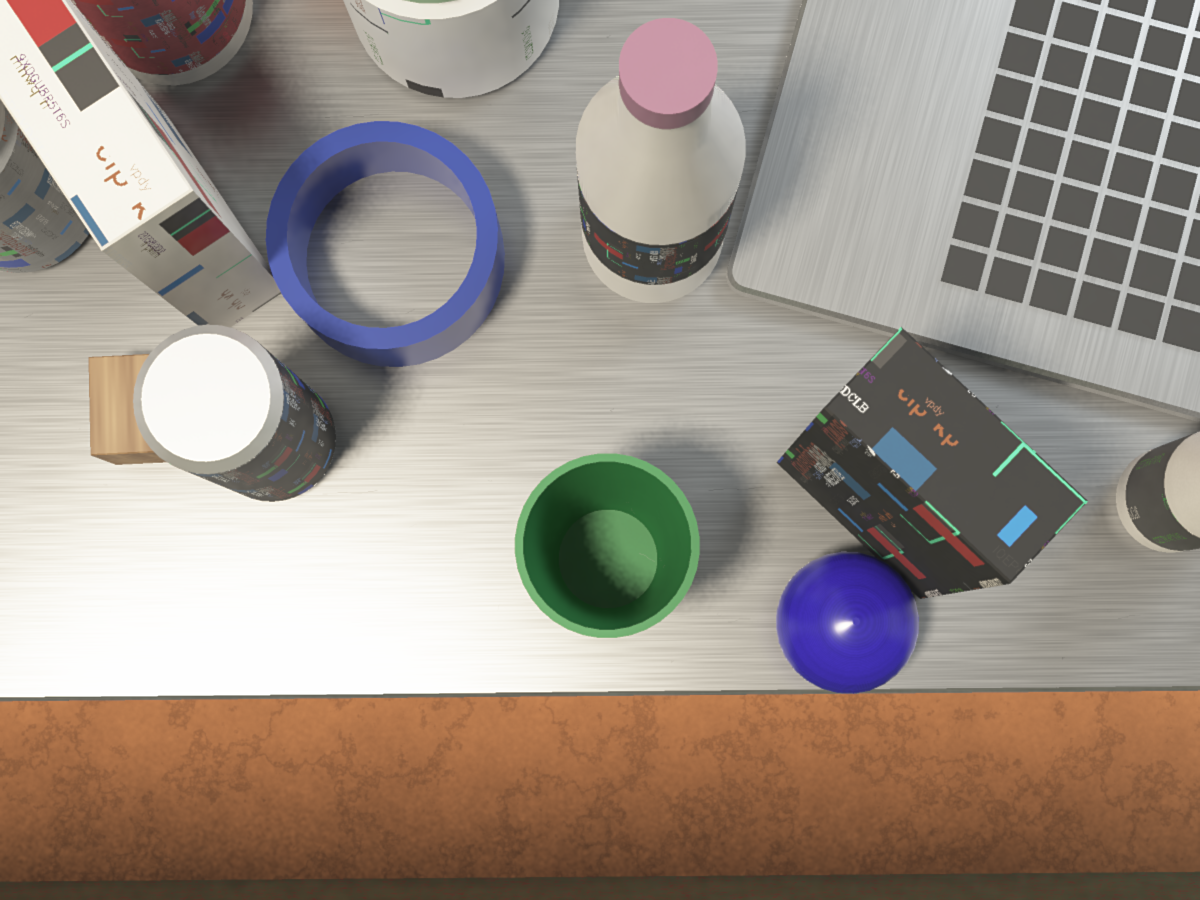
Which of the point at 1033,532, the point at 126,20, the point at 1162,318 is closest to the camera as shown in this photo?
the point at 1033,532

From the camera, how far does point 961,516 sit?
0.605 meters

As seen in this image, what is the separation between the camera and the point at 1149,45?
79.3cm

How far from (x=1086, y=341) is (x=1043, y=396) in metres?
0.029

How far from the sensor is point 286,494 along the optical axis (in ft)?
2.514

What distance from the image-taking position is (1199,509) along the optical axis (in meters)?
0.695

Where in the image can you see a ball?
[847,622]

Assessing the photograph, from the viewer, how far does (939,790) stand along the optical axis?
1.609 metres

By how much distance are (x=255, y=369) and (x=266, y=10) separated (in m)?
0.223

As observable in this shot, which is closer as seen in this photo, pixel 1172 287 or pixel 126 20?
pixel 126 20

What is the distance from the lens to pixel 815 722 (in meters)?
1.615

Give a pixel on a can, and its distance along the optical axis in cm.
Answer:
[233,414], 65.7 cm

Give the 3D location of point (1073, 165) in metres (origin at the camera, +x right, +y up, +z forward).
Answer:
(0.198, 0.119, 0.788)

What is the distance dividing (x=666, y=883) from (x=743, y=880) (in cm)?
6.7

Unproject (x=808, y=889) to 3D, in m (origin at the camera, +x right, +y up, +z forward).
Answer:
(0.167, -0.352, 1.505)

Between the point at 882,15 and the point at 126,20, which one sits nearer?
the point at 126,20

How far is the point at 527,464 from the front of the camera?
0.789m

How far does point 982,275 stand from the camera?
78.4 centimetres

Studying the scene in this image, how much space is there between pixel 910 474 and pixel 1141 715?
109.4 cm
